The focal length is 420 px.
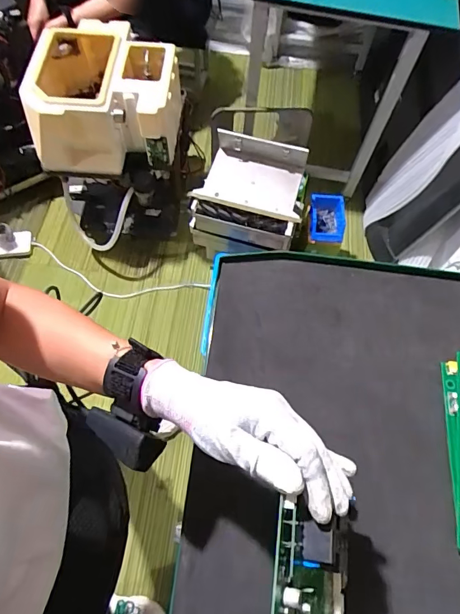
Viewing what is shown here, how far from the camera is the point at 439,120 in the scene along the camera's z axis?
4.067ft

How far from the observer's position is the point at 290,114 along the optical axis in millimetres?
1475

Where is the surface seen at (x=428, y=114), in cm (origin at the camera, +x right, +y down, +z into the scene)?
(61.0, -58.9, 127.7)

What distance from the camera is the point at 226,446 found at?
0.284 m

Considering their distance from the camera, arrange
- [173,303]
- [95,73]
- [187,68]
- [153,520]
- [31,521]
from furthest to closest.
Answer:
[187,68]
[173,303]
[95,73]
[153,520]
[31,521]

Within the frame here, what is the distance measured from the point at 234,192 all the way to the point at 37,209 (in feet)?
2.712

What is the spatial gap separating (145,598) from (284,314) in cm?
95.3

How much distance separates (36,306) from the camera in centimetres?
37.0

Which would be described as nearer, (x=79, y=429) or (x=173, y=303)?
(x=79, y=429)

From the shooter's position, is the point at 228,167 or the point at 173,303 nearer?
the point at 228,167

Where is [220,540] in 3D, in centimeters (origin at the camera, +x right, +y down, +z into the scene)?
(-1.0, 23.4, 41.8)

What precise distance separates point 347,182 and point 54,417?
1479 millimetres

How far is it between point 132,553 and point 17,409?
0.927 metres

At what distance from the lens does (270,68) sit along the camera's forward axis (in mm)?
2171

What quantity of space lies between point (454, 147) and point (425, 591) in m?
1.135

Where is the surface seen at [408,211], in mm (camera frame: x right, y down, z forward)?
(602, -321, 1402)

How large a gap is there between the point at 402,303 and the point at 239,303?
0.214 m

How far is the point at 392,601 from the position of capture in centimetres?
40.7

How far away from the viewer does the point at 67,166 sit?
1.236 m

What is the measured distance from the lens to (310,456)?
0.274 metres

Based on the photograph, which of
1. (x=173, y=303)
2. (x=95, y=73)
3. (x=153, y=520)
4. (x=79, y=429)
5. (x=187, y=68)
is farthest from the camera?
(x=187, y=68)

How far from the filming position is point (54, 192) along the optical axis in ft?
5.224
